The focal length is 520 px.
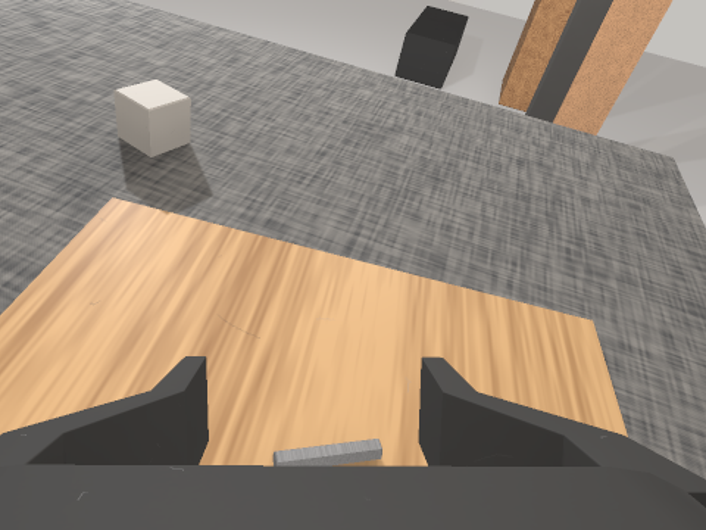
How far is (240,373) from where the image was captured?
177mm

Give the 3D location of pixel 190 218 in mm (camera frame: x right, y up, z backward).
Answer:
(-76, 22, -235)

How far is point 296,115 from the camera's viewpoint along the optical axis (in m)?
0.339

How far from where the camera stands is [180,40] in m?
0.399

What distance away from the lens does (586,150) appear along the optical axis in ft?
1.272

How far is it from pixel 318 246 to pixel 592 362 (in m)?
0.125

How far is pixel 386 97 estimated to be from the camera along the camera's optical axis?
391 mm

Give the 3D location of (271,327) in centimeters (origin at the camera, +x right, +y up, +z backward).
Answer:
(-3.2, -2.4, -19.6)

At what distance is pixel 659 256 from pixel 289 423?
234 mm

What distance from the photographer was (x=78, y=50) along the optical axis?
349 millimetres

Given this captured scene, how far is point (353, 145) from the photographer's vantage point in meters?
0.324

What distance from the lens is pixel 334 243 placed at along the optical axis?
245 mm

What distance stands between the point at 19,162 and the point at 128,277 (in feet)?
0.331

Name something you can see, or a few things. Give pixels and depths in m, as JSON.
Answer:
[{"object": "block", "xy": [153, 117], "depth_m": 0.254}]

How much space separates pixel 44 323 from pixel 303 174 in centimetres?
15.5
